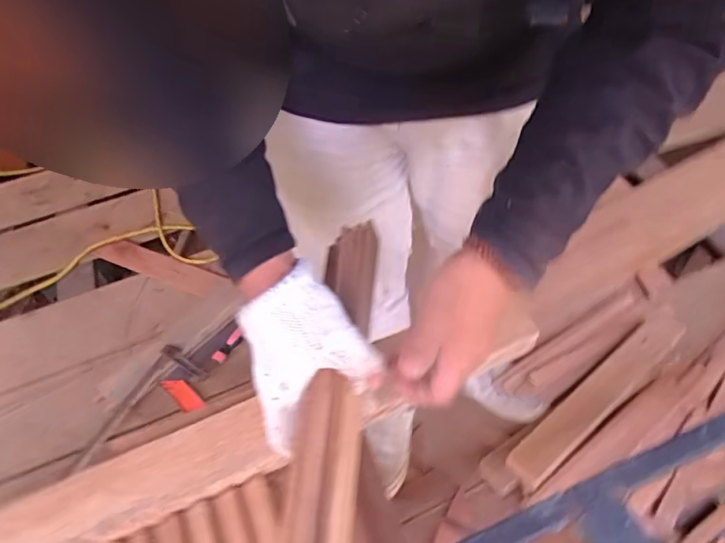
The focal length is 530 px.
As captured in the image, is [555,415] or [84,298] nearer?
[555,415]

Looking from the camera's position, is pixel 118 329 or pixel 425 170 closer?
pixel 425 170

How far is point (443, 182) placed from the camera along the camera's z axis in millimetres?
645

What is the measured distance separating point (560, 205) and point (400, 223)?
0.983ft

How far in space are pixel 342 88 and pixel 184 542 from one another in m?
0.434

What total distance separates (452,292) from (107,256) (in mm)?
1200

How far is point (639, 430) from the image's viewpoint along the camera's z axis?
95.4 centimetres

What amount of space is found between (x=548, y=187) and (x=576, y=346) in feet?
2.560

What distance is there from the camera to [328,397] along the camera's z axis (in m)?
0.381

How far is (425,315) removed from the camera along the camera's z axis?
36.1 centimetres

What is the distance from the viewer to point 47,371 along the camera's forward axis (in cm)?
114.7

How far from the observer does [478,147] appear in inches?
22.99

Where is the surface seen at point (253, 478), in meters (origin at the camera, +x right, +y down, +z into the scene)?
(-0.097, 0.184, 0.470)

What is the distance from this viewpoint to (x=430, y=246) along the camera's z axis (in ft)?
2.418

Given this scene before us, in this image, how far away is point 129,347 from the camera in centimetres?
116.3

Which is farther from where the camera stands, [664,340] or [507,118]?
[664,340]

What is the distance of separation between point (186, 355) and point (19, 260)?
0.627 m

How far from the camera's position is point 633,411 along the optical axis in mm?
969

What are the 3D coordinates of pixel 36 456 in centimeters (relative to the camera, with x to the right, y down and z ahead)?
(-62.2, 35.3, 101.8)

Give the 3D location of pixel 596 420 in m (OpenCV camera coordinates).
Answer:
(0.414, 0.264, 0.922)

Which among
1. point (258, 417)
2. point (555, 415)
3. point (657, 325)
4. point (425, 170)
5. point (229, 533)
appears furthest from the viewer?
point (657, 325)

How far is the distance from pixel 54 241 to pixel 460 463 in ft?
3.813

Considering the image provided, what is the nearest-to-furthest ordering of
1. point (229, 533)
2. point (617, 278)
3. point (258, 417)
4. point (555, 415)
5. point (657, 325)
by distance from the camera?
1. point (229, 533)
2. point (258, 417)
3. point (555, 415)
4. point (657, 325)
5. point (617, 278)
